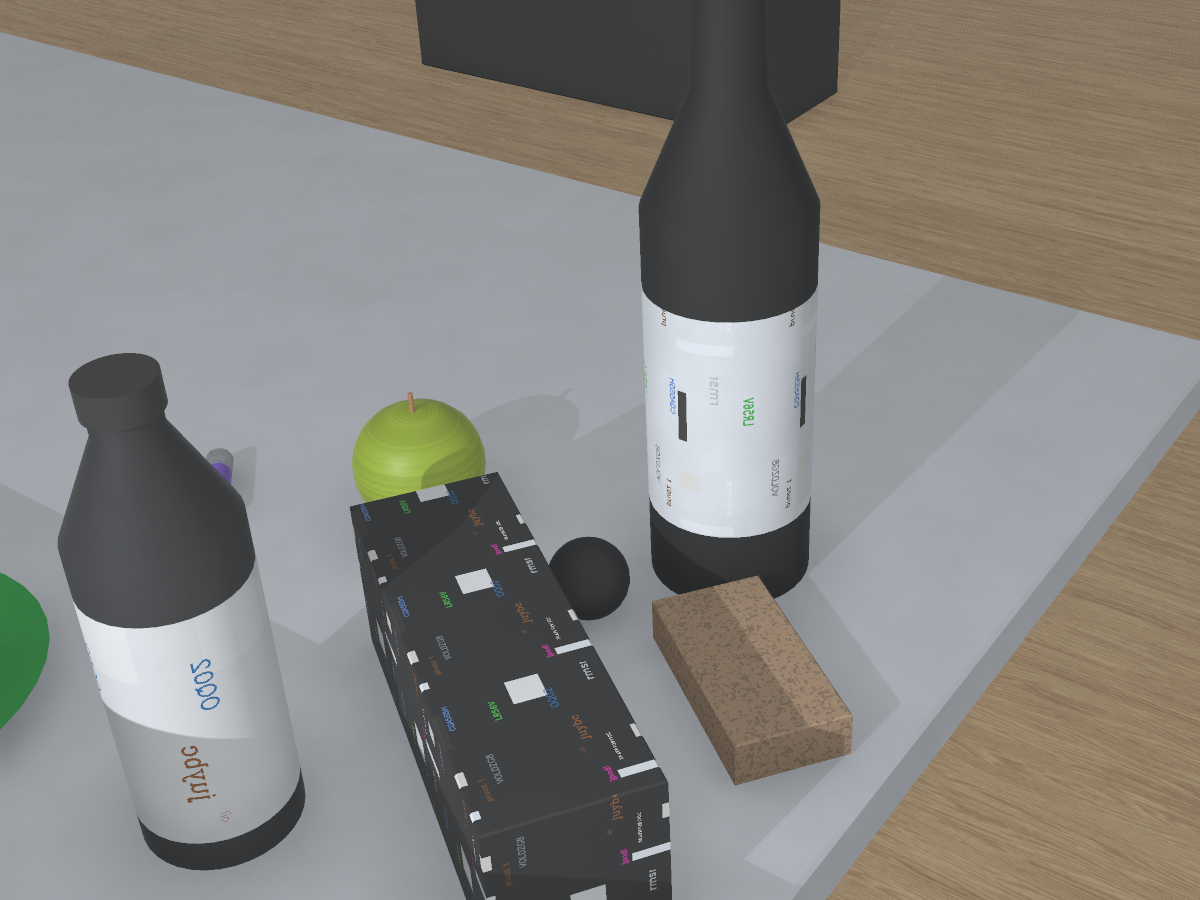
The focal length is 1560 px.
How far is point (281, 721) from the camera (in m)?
0.598
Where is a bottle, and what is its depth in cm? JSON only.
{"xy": [176, 627], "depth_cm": 53.9}
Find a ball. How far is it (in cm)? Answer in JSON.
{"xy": [591, 576], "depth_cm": 69.5}
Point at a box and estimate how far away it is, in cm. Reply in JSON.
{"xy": [508, 703], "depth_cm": 56.2}
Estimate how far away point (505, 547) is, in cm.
64.1
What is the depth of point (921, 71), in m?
3.258
